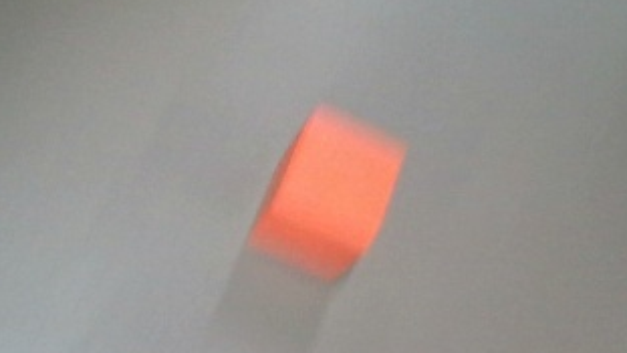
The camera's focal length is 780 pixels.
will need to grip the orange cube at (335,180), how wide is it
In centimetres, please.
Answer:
I'd estimate 5.4 cm.
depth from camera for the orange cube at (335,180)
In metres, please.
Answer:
Estimated at 0.369 m.
